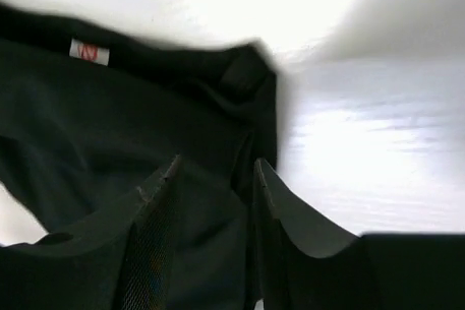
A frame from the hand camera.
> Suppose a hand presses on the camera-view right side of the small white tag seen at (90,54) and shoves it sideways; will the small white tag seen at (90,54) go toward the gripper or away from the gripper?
Away from the gripper
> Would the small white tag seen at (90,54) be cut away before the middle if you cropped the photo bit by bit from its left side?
Yes
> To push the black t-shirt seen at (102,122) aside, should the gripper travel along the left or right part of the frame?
Left
